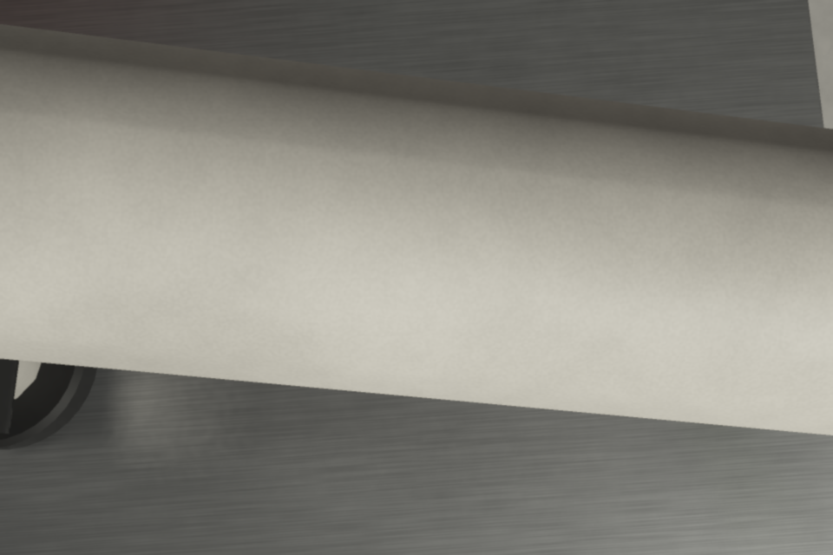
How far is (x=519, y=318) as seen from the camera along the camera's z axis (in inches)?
9.05

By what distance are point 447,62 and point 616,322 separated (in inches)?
21.99

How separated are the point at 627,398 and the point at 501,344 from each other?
32 millimetres

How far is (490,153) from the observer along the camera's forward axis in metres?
0.230

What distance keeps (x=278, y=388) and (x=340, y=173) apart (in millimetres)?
528

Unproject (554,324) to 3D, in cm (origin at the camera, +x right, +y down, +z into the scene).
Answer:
(2.6, 0.9, 23.1)

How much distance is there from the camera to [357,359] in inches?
9.24

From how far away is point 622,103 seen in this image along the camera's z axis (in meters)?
0.253

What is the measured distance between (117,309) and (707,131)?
12.1 centimetres

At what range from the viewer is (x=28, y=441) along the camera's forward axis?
0.717m

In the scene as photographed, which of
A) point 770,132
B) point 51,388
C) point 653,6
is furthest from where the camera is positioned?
point 653,6

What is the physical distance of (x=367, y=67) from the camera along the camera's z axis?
0.771 metres

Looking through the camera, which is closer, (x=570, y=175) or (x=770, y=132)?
(x=570, y=175)

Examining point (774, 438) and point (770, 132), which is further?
point (774, 438)

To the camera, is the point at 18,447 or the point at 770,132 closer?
the point at 770,132

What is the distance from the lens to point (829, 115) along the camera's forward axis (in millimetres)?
1653

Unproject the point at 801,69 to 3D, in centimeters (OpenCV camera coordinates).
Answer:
(24.2, -13.1, 76.6)

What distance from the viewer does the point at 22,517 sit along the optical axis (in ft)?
2.396

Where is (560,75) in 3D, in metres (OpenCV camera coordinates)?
(0.091, -0.127, 0.768)

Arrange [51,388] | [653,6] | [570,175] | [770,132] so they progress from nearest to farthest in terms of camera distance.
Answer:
[570,175], [770,132], [51,388], [653,6]

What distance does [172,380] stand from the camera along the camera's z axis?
0.742 metres

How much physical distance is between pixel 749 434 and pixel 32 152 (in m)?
0.592

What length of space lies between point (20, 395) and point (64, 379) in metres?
0.027
